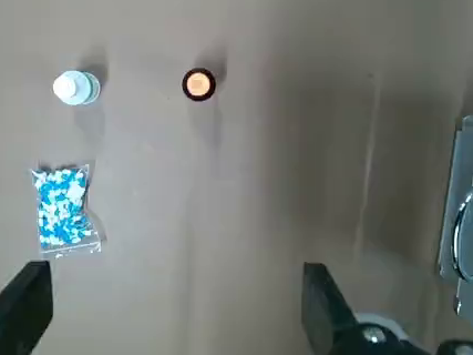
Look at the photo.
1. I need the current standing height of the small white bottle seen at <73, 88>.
~101mm.
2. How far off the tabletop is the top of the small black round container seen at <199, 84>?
~98mm.
